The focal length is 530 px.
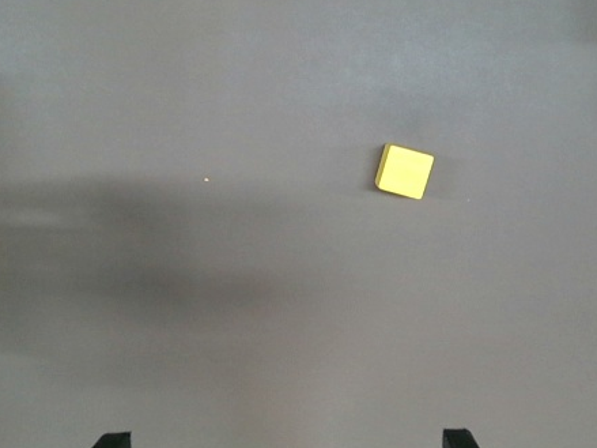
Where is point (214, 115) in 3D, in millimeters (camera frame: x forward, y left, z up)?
(622, 97, 126)

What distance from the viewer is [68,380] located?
0.70 metres

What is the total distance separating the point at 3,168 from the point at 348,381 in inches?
19.73

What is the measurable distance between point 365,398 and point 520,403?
205 millimetres

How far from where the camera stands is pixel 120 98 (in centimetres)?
62.4

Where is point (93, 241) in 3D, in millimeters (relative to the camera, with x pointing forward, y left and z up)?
(660, 253, -22)

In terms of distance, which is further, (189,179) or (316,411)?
(316,411)

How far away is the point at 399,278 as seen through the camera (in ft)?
2.12

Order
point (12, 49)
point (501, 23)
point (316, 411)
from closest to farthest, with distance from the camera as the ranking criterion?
1. point (501, 23)
2. point (12, 49)
3. point (316, 411)

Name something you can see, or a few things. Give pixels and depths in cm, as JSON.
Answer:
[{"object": "block", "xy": [404, 170], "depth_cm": 57.3}]

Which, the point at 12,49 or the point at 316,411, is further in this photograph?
the point at 316,411

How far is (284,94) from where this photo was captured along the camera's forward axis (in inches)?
24.12

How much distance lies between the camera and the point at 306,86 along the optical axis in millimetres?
610

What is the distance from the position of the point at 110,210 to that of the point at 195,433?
316 mm

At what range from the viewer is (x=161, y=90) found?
2.033 ft

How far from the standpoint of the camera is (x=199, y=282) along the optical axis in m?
0.66

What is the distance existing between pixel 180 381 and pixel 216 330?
3.55 inches

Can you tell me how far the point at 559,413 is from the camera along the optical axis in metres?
0.67
